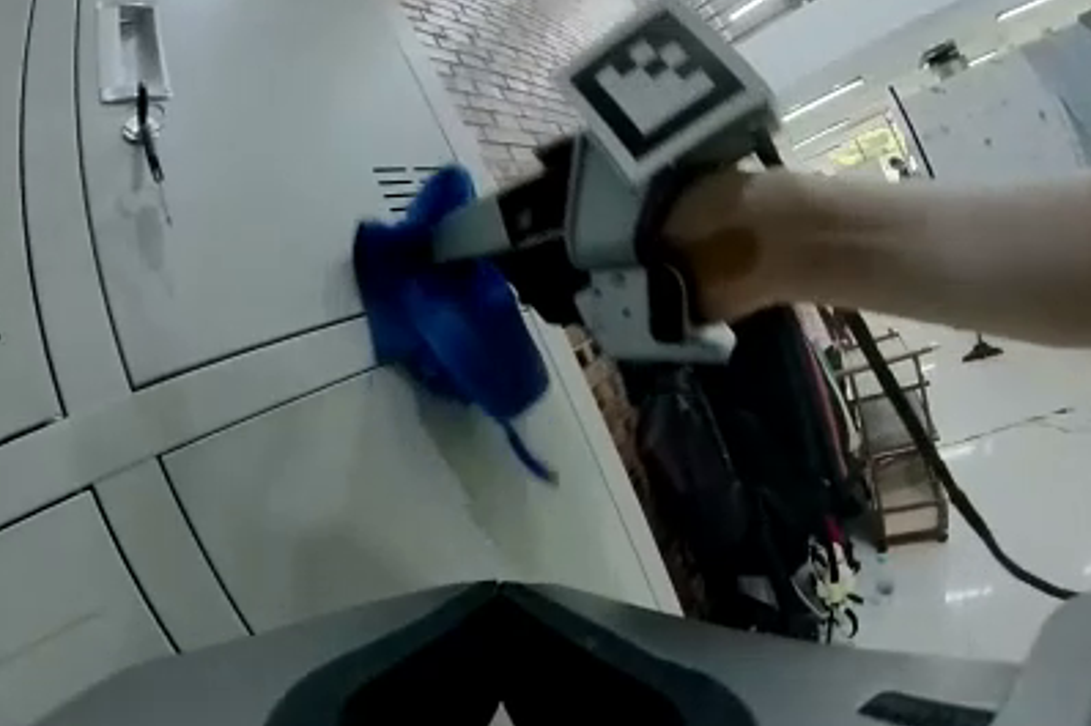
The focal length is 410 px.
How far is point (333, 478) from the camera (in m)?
0.197
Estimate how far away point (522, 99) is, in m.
1.248
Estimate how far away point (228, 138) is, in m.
0.200
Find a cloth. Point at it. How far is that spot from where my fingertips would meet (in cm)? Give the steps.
Where the fingertips would meet: pixel (536, 561), depth ≈ 11.0 cm
Cloth: pixel (445, 316), depth ≈ 23.2 cm
Ahead = object depth - fingertip depth = 23.2 - 11.0 = 12.2 cm
Right of the fingertips ≈ -4.4 cm
Down from the fingertips ≈ -8.5 cm
Total distance = √(ahead² + right² + down²) = √(12.2² + (-4.4)² + (-8.5)²) = 15.5 cm
